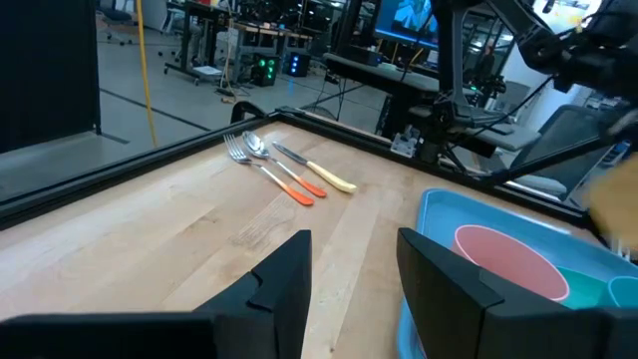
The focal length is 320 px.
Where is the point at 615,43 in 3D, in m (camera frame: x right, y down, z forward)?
(0.436, -0.207, 0.475)

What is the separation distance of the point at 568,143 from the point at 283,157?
1.67 m

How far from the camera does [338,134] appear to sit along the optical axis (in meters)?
0.77

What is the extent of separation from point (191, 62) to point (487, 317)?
448.3cm

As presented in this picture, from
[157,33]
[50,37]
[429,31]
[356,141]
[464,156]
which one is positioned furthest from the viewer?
[157,33]

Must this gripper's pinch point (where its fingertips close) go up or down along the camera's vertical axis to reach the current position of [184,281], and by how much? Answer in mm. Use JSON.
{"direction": "down", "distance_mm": 69}

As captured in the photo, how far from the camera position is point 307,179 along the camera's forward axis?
535 mm

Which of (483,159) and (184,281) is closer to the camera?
(184,281)

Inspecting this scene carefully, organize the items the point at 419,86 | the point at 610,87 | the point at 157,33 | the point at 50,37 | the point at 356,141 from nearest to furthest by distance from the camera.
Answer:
the point at 610,87 → the point at 356,141 → the point at 419,86 → the point at 50,37 → the point at 157,33

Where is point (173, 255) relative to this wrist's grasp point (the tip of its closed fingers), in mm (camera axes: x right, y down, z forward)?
(-153, 51, 200)

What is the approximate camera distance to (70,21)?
198.6 cm

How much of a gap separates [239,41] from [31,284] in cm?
399.5

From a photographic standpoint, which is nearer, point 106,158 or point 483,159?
point 483,159

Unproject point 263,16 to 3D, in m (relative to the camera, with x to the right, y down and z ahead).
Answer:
(-0.734, -2.101, 4.052)

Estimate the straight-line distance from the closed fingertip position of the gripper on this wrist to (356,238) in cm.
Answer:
31.4

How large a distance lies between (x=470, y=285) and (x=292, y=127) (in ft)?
2.39

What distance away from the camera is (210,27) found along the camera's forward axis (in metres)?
3.82

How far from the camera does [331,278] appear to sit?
1.114 feet

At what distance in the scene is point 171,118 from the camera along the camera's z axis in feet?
9.41

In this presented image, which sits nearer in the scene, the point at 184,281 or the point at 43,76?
the point at 184,281

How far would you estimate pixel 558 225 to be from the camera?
65.1 centimetres

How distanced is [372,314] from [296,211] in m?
0.18

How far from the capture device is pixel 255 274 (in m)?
0.07

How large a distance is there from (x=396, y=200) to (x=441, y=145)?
0.24 metres

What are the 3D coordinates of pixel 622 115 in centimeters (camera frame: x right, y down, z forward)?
(41.0, -9.2, 43.6)

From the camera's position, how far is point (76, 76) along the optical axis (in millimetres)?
2109

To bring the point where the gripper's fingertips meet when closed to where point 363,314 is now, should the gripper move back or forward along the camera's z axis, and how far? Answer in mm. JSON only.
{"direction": "forward", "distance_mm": 197}
